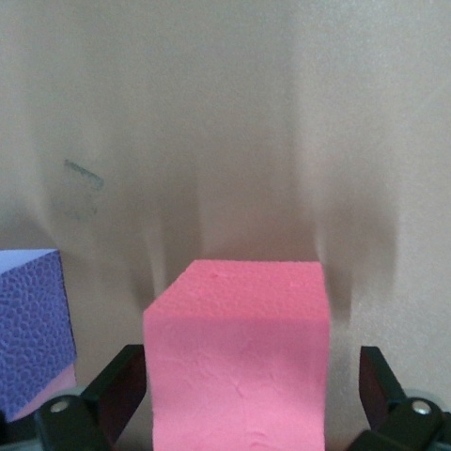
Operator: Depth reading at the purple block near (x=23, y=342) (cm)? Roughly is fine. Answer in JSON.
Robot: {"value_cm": 15}
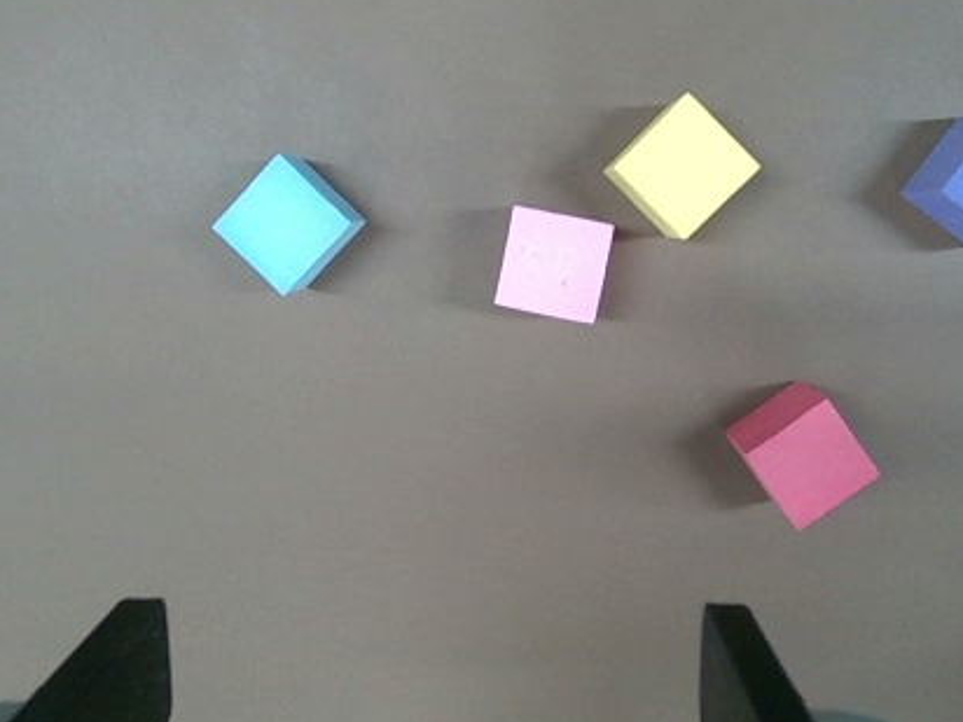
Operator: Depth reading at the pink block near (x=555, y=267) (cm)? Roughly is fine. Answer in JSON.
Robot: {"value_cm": 53}
